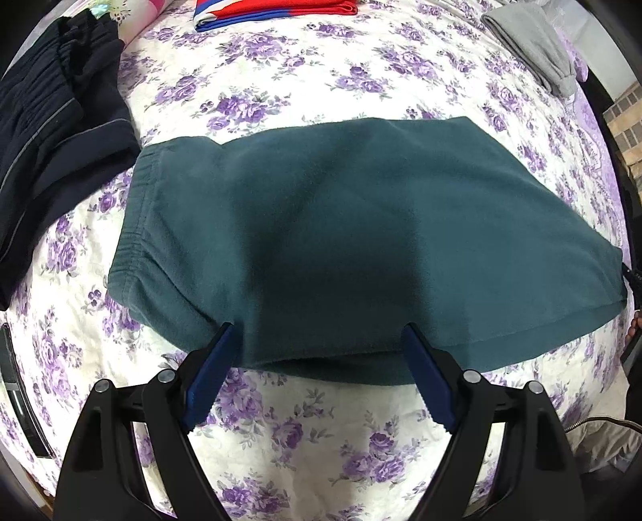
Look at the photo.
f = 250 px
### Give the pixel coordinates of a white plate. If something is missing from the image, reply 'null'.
null

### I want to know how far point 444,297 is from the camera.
0.128 m.

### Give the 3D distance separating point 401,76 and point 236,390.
0.289 m.

